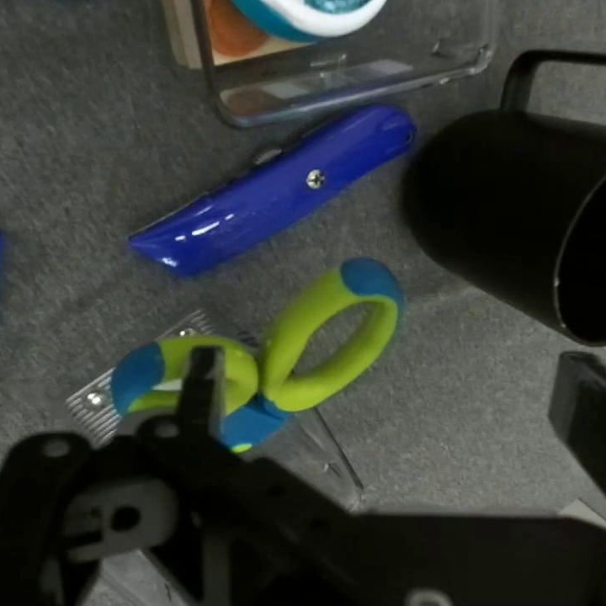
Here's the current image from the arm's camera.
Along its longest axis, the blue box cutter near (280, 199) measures 13.1 cm.
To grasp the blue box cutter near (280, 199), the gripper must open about 3.0 cm.
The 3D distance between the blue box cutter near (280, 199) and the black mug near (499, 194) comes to 9.0 cm.
